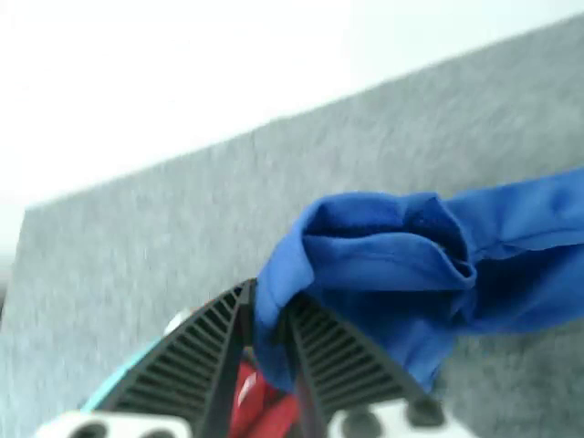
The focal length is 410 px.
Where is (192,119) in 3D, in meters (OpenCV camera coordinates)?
(-0.114, -0.117, 0.483)

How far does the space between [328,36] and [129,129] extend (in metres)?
0.25

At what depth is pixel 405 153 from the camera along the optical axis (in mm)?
414

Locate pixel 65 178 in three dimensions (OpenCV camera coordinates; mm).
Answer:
(-294, -54, 540)

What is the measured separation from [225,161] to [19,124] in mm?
230

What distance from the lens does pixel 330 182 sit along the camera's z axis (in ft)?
1.41

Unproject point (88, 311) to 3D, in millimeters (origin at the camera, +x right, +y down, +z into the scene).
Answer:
(-227, 103, 463)

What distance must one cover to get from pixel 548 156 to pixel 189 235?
0.36m

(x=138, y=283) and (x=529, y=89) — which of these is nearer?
(x=529, y=89)

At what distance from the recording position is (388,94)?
0.45 meters

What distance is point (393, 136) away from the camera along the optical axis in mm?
427

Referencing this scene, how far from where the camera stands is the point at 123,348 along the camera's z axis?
427 mm

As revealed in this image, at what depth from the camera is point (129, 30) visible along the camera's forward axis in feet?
1.28

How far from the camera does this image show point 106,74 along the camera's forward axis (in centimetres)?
42.5

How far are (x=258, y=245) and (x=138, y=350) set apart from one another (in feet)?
0.53

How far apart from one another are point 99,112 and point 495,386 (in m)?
0.47

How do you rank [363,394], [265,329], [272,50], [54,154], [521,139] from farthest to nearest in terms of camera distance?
1. [54,154]
2. [272,50]
3. [521,139]
4. [265,329]
5. [363,394]

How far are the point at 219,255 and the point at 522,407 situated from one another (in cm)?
29.6

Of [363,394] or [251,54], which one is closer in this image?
[363,394]

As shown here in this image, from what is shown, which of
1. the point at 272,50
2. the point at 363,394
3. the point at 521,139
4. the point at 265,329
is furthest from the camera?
the point at 272,50

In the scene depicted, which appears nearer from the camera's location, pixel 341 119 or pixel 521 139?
pixel 521 139

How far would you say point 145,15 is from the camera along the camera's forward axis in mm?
382

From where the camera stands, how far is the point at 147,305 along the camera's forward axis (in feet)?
1.45
